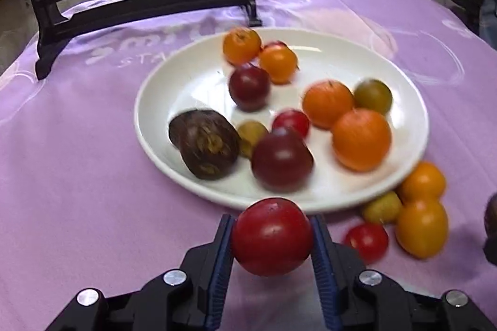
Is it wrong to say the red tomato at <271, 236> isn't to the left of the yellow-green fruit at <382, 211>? Yes.
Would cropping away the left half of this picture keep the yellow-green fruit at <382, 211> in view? Yes.
